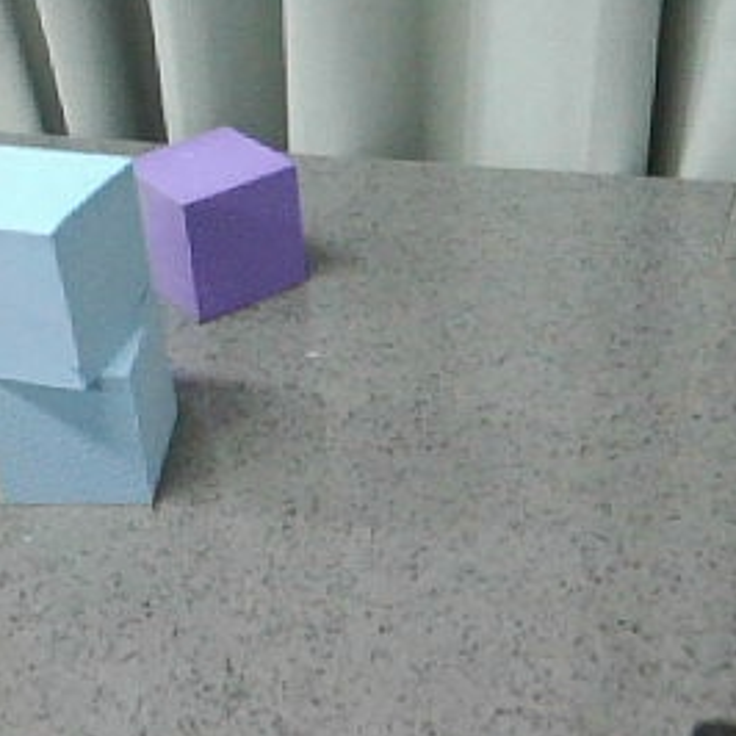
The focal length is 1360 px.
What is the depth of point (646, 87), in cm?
69.2
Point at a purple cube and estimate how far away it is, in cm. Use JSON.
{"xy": [219, 192], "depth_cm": 59.0}
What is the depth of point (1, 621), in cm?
46.8
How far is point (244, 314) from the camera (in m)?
0.621
